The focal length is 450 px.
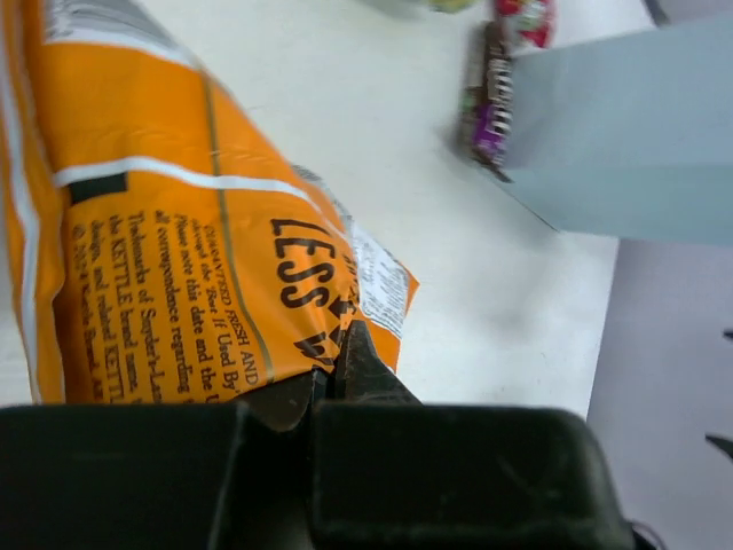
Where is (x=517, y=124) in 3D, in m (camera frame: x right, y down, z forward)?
(0.142, -0.138, 0.398)

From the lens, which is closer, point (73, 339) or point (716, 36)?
point (73, 339)

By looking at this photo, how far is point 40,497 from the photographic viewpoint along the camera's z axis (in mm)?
30

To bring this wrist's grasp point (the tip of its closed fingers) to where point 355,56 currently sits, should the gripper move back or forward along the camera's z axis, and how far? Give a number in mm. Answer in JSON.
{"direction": "forward", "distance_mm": 146}

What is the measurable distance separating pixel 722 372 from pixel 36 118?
2.856ft

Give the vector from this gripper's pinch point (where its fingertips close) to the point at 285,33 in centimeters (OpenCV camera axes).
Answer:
(-3.6, -15.8, 10.8)

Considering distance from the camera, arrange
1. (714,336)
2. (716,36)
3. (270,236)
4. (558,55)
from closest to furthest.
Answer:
(270,236) → (716,36) → (558,55) → (714,336)

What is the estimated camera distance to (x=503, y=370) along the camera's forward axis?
515 mm

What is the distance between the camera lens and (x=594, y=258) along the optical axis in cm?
67.1

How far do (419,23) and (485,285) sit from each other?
247 millimetres

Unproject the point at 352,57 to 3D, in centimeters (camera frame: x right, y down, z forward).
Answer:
(-0.4, -14.5, 29.4)

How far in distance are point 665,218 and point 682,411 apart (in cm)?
45.9

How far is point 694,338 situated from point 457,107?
1.966ft

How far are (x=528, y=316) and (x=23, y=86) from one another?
52.6 cm

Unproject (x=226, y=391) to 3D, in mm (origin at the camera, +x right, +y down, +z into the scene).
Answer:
(-27, 23, 92)

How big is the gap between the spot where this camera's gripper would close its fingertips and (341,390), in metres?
0.062

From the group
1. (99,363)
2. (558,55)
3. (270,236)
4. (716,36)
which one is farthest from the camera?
(558,55)

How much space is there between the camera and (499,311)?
19.24 inches

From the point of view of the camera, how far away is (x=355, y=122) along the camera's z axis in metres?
0.305

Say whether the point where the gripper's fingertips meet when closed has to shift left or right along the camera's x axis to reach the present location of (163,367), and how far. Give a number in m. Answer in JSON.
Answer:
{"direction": "left", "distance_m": 0.035}

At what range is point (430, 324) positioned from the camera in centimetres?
40.2

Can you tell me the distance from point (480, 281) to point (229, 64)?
0.308 meters

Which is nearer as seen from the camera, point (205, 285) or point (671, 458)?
point (205, 285)

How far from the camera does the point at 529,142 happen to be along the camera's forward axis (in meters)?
0.388

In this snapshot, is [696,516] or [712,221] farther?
[696,516]

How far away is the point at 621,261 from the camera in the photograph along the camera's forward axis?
76.6cm

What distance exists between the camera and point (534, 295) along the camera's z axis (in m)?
0.541
